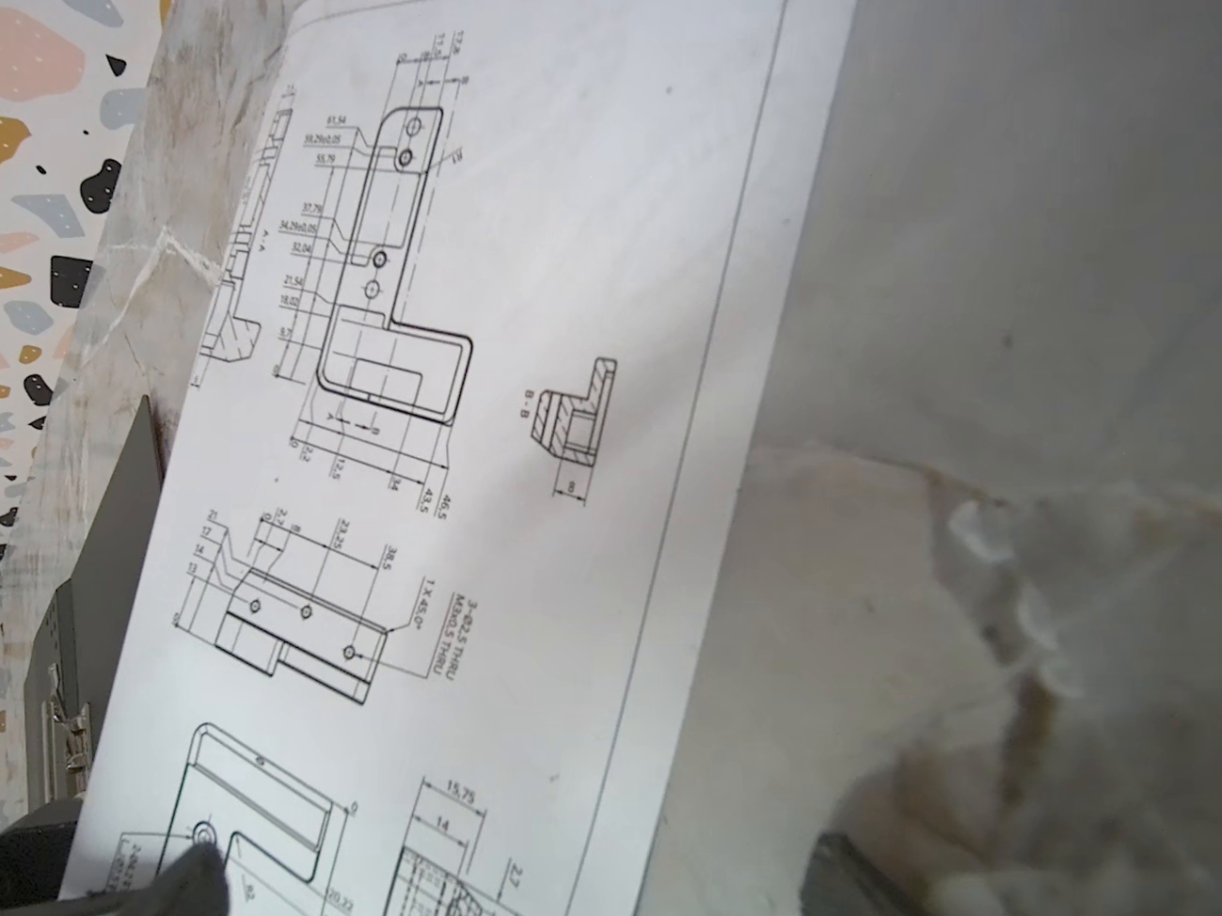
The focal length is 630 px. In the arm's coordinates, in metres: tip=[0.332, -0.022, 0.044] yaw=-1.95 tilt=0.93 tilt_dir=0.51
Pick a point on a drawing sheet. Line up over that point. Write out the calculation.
Drawing sheet: at (490, 334)
Going straight down, the gripper lands at: (645, 806)
Gap right in the picture ≈ -0.040 m
Gap up in the picture ≈ 0.093 m
Picture right, in the arm's axes = (cos(yaw), sin(yaw)) = (cos(-1.95), sin(-1.95)) = (-0.370, -0.929)
Picture up, in the arm's axes = (-sin(yaw), cos(yaw)) = (0.929, -0.370)
Move = gap right × picture right + gap up × picture up = -0.040 × (-0.370, -0.929) + 0.093 × (0.929, -0.370) = (0.101, 0.003) m
New position = tip + move = (0.332, -0.022) + (0.101, 0.003) = (0.433, -0.019) m
Distance to move = √(0.101² + 0.003²) = 0.101 m
Already lined up (within 0.02 m)? 0.101 ≥ 0.02, so no
